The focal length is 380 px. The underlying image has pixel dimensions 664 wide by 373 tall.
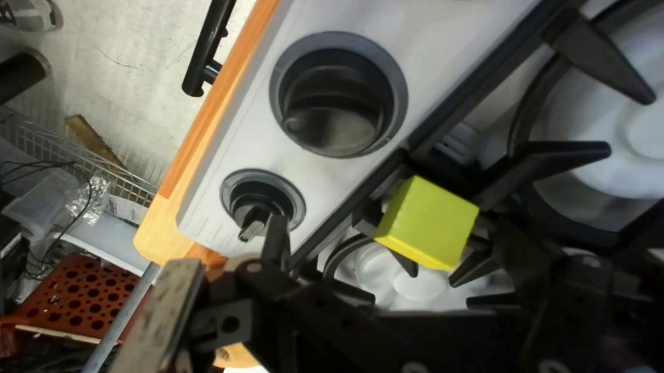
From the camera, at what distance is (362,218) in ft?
0.590

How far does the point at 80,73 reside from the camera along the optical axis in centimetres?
88.4

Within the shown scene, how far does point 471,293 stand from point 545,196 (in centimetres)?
7.3

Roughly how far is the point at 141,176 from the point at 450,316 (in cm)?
113.2

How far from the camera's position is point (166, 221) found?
266mm

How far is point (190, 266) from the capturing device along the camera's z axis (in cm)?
11.2

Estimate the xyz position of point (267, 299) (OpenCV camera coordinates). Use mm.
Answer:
(-16, 29, 99)

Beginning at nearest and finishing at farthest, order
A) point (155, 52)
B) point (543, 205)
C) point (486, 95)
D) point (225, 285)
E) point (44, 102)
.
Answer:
1. point (225, 285)
2. point (486, 95)
3. point (543, 205)
4. point (155, 52)
5. point (44, 102)

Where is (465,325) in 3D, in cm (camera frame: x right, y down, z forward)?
(3.1, 3.3, 8.9)

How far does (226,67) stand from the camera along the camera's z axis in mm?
177

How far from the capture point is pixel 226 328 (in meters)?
0.099

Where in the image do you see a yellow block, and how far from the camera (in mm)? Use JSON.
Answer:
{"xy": [427, 223], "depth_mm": 151}

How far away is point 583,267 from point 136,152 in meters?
1.093

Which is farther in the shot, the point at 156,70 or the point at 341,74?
the point at 156,70

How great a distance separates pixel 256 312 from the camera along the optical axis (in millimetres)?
102

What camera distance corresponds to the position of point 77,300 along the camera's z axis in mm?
833

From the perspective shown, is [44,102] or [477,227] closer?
[477,227]

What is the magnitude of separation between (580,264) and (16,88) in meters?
1.054
